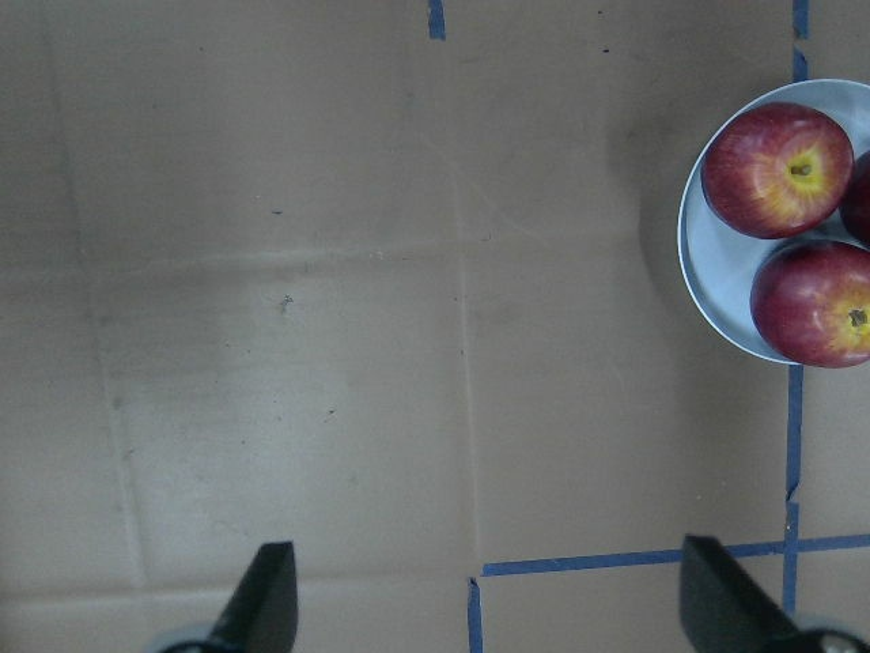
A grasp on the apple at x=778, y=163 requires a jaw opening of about 3.0 inches.
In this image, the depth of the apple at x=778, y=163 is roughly 13.9 inches.
